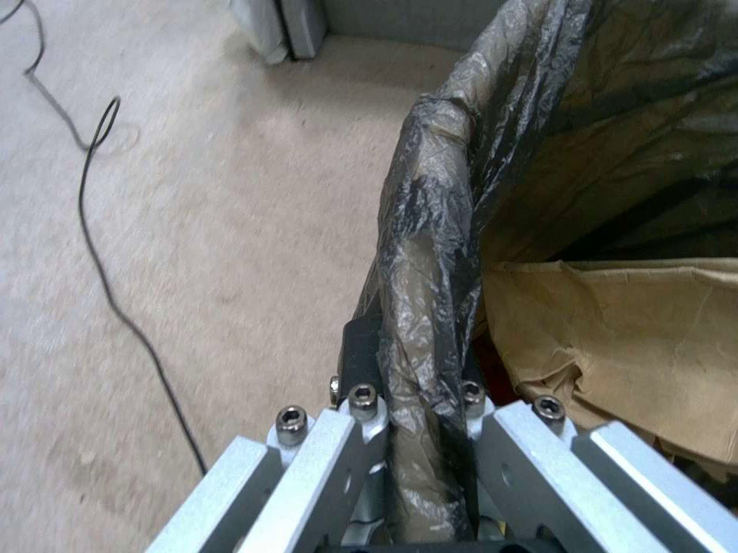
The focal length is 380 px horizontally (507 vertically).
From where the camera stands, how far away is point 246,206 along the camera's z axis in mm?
640

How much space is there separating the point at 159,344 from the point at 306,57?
1.733 ft

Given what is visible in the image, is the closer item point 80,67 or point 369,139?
point 369,139

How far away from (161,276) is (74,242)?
198 mm

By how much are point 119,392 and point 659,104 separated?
0.621m

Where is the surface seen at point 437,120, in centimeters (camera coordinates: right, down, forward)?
(2.7, -4.5, 14.1)

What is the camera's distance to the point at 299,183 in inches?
25.52

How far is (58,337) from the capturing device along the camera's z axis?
22.49 inches

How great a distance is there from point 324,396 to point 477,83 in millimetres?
385

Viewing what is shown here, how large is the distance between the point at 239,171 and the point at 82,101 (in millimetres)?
470

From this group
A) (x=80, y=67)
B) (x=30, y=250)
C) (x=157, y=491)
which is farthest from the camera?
(x=80, y=67)

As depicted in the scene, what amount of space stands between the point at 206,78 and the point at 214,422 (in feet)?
1.979

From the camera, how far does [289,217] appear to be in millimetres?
619

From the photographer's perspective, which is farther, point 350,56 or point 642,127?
point 350,56

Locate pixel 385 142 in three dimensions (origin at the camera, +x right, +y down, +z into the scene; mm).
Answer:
(34, -184, 668)

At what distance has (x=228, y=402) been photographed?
1.621 ft

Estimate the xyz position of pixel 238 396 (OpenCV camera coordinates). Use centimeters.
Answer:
(-16.9, 11.5, 49.5)

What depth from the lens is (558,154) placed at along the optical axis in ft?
0.667

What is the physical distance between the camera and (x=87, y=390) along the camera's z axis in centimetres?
52.7

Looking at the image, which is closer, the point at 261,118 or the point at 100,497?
the point at 100,497

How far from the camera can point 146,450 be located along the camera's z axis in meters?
0.480

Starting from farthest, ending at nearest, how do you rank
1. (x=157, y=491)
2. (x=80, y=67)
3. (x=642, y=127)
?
(x=80, y=67)
(x=157, y=491)
(x=642, y=127)

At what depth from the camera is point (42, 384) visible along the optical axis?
54.2cm
